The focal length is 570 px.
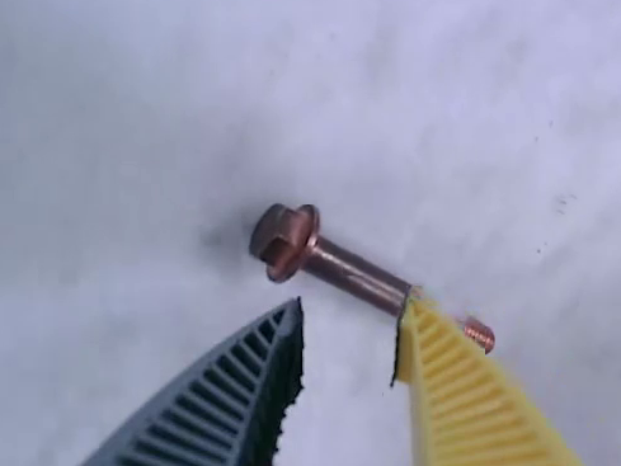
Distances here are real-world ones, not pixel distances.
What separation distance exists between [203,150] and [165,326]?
44 mm

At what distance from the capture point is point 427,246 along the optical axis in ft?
0.527

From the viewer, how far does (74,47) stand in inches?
5.26

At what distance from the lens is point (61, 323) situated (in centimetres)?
13.4

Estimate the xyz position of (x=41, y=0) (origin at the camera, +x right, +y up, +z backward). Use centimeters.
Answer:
(-6.0, 5.2, -13.2)

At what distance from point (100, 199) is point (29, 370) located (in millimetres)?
41

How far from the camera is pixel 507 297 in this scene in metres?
0.169

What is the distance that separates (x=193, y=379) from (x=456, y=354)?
49 millimetres

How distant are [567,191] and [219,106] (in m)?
0.109

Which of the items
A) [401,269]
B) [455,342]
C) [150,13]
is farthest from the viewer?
[401,269]

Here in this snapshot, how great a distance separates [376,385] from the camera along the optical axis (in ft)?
0.515

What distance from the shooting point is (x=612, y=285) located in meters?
0.181

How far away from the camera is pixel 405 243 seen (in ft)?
0.520

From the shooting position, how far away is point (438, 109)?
161mm

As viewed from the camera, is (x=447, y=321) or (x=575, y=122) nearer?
(x=447, y=321)

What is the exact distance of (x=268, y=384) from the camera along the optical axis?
0.337ft

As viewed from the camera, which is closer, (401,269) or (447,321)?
(447,321)

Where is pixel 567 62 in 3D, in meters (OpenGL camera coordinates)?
(0.080, 0.053, -0.174)

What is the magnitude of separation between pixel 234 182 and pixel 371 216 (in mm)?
38

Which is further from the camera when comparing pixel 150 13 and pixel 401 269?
pixel 401 269

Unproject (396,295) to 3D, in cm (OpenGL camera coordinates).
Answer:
(2.4, -1.7, -15.5)

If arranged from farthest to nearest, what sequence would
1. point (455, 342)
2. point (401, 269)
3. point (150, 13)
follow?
point (401, 269) > point (150, 13) > point (455, 342)

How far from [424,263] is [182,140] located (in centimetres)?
7.3
